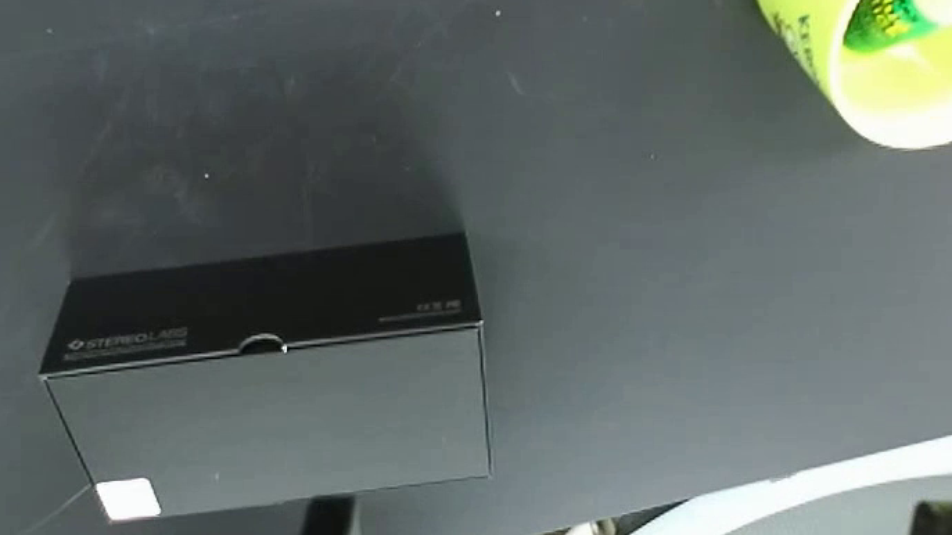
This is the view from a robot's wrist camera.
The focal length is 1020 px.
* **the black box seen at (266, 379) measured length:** 8 inches
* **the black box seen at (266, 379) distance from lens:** 18 inches
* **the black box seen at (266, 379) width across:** 5 inches
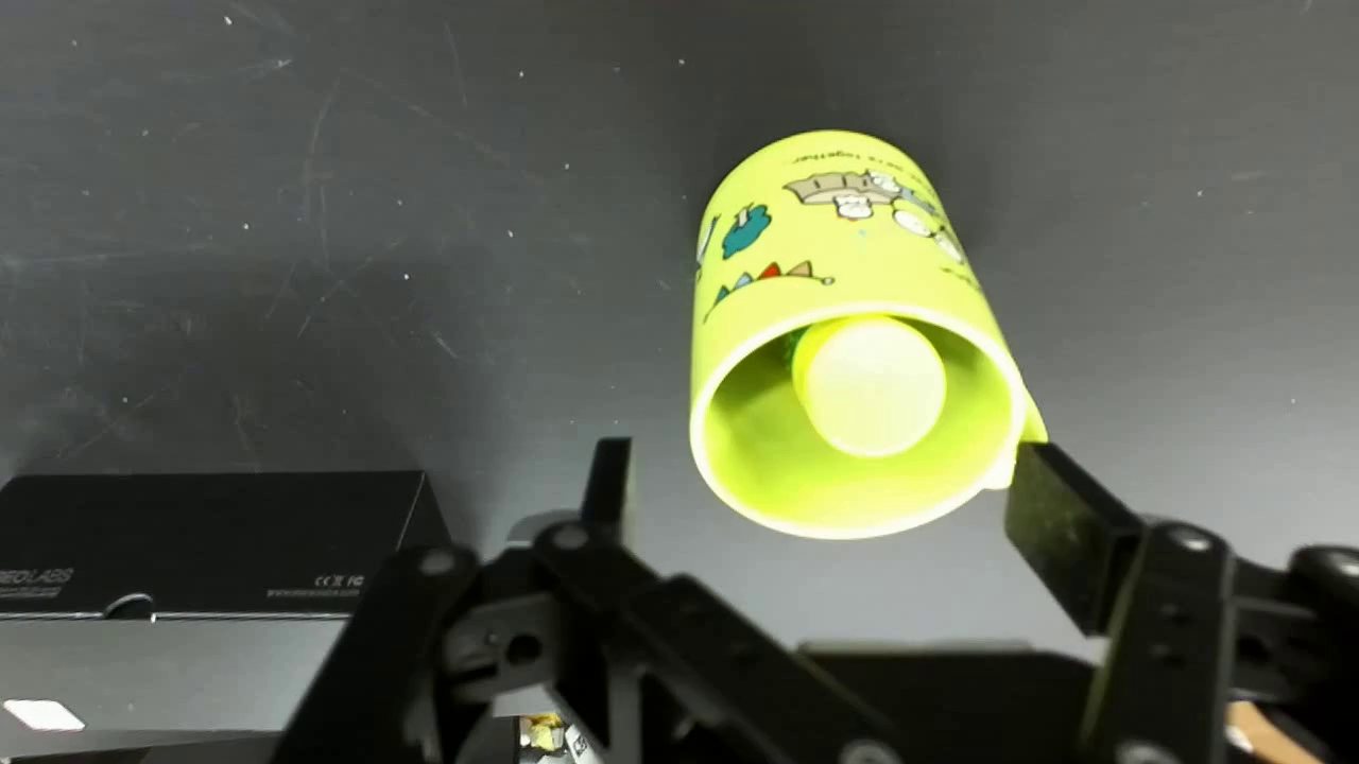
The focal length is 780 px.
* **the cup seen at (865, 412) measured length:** 5 inches
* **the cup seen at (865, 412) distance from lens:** 7 inches
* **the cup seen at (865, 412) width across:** 3 inches
